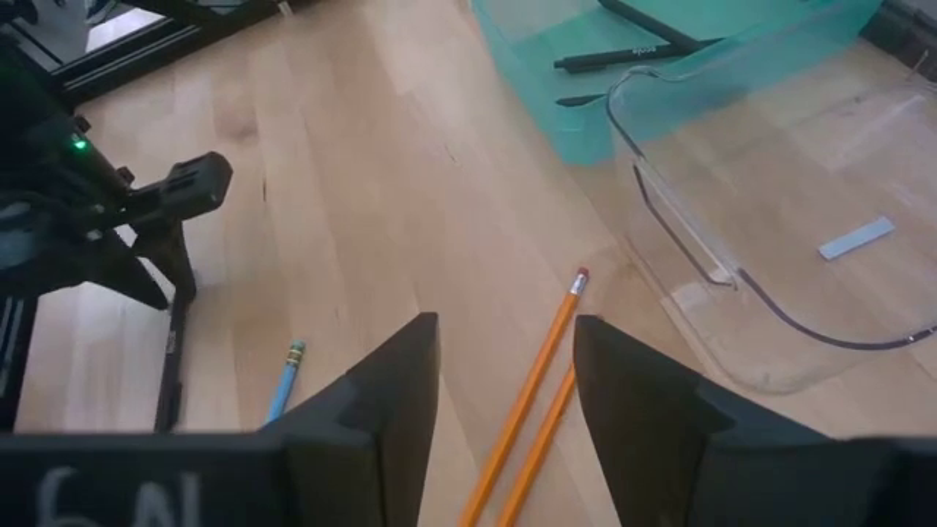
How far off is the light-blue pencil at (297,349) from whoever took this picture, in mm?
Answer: 330 mm
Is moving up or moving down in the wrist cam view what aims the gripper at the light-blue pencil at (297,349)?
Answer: down
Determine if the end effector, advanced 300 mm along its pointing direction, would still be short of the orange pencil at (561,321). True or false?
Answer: false
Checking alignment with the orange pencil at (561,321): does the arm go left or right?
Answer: right
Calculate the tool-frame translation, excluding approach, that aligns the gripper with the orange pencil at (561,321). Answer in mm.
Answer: 48 mm right, then 81 mm down
